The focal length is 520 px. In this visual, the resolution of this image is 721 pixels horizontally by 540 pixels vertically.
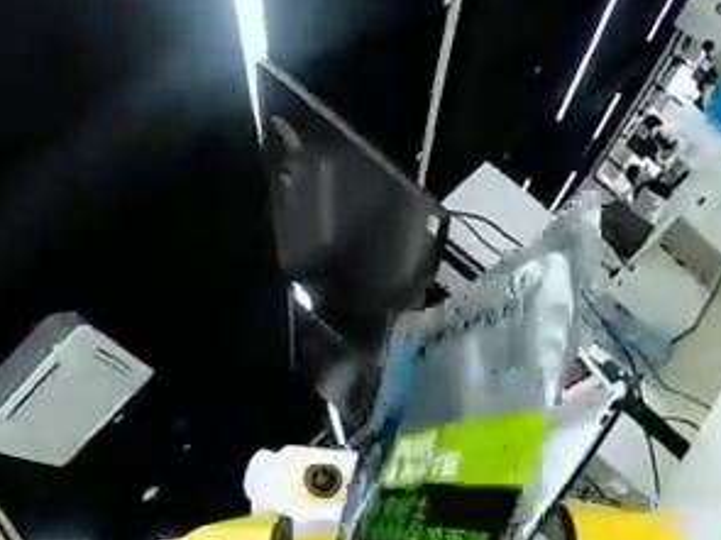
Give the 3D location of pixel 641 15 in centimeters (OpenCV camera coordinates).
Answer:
(294.3, -281.2, 446.5)

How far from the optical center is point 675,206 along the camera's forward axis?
284.4 cm

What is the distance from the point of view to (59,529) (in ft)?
11.309

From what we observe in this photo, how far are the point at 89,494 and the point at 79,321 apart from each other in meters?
2.145

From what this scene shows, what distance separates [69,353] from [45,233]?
0.630 m

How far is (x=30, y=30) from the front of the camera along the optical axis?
1425mm

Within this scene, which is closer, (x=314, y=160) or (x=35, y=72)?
(x=314, y=160)

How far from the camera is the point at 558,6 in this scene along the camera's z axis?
3717mm

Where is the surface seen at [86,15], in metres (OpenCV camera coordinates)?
(-1.047, -0.940, 1.553)

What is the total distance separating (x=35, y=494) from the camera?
2.994 meters

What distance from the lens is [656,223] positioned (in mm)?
3173

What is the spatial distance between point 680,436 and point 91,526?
4.738m

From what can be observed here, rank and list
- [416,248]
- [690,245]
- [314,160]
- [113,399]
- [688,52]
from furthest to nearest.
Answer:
[688,52], [690,245], [113,399], [314,160], [416,248]

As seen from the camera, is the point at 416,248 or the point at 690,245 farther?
the point at 690,245

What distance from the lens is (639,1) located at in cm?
424.8

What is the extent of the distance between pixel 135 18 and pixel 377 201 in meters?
1.671

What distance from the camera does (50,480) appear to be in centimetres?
305.1

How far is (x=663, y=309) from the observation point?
3.178 m

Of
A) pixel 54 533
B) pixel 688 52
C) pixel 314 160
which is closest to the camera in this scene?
pixel 314 160

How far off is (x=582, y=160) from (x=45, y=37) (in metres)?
5.254

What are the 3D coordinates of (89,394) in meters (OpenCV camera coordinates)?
(-1.562, 0.685, 2.579)

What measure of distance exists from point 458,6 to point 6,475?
14.031 feet
